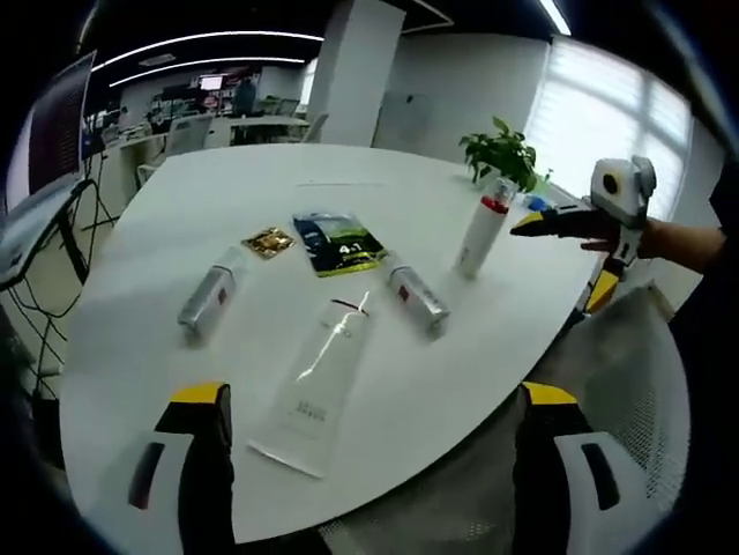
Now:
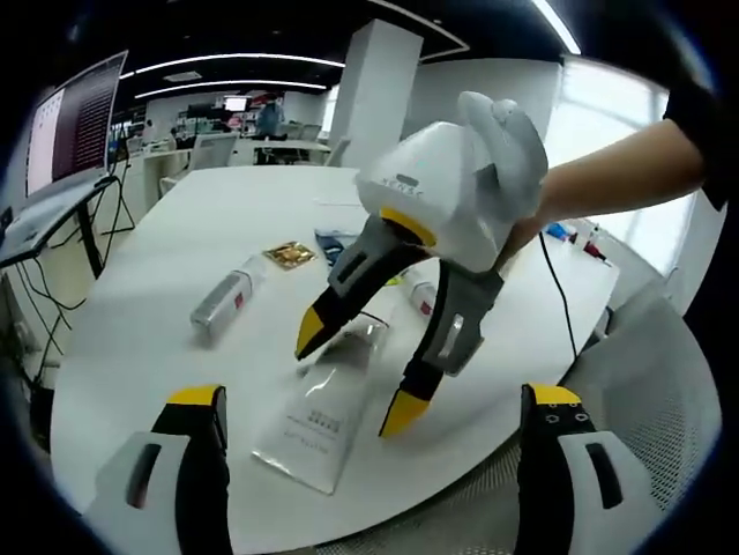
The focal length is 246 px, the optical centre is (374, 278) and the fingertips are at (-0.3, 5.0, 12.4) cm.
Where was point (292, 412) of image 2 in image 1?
[282, 403]
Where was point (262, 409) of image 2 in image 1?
[255, 401]
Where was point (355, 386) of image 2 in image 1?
[337, 376]
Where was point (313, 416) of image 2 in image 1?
[301, 407]
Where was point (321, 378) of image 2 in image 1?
[306, 369]
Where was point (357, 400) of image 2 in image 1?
[341, 388]
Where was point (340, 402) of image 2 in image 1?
[325, 392]
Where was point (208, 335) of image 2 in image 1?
[196, 335]
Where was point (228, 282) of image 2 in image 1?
[210, 279]
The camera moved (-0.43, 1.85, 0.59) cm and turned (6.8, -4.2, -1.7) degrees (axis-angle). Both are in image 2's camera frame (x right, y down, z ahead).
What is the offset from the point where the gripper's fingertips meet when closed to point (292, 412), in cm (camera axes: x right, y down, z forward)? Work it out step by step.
Same point in image 1: (282, 403)
Lens distortion: noticeable, but triangulation still works here
Without the rotation = (282, 403) rotated by (-6.8, 4.2, 1.7) degrees = (292, 436)
Shift in y = 436 - 412 = 24 px
Pixels from centre = 436 - 278 = 158 px
Depth = (focal length · move down - pixels from centre · move ahead) / shift = (246 · 1.85 - 158 · 0.59) / 24 = (455.1 - 93.22) / 24 = 361.88 / 24 = 15.1 cm
Right of the camera ≈ -5.9 cm
Down from the camera ≈ 9.7 cm
Offset = (right, down, depth) - fingertips = (-5.9, 9.7, 15.1) - (-0.3, 5.0, 12.4) = (-5.6, 4.7, 2.7) cm
Between the fingers? no
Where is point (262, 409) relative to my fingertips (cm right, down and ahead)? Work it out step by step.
Same point in image 1: (255, 401)
Lens distortion: noticeable, but triangulation still works here
Without the rotation = (255, 401) rotated by (-6.8, 4.2, 1.7) degrees = (265, 431)
Shift in y = 431 - 409 = 22 px
Pixels from centre = 431 - 278 = 153 px
Depth = (focal length · move down - pixels from centre · move ahead) / shift = (246 · 1.85 - 153 · 0.59) / 22 = (455.1 - 90.27) / 22 = 364.83 / 22 = 16.6 cm
Right of the camera ≈ -9.3 cm
Down from the camera ≈ 10.9 cm
Offset = (right, down, depth) - fingertips = (-9.3, 10.9, 16.6) - (-0.3, 5.0, 12.4) = (-9.0, 5.9, 4.2) cm
Between the fingers? no
